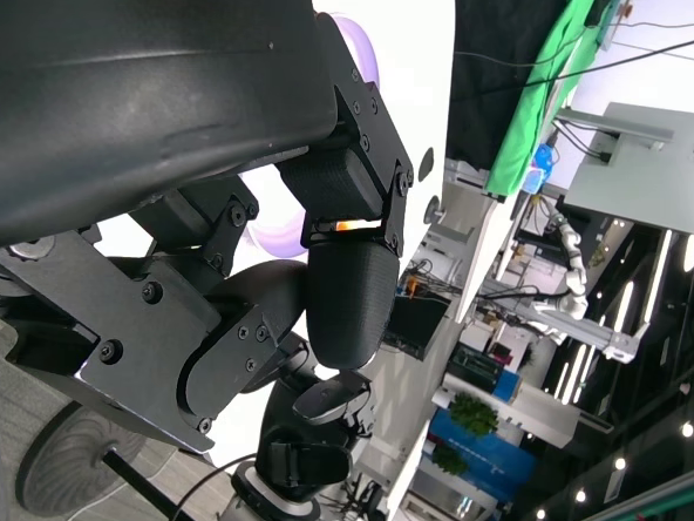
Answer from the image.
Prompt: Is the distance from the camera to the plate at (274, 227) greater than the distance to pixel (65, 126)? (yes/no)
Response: Yes

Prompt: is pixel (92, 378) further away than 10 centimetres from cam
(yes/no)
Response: No

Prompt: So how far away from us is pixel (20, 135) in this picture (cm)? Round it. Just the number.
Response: 5

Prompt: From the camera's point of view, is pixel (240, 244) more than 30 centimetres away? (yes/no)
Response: Yes

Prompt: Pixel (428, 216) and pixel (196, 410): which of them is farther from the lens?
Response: pixel (428, 216)

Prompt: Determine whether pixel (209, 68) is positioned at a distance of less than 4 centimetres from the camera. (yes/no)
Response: No

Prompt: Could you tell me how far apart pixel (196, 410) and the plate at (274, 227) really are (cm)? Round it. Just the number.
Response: 32

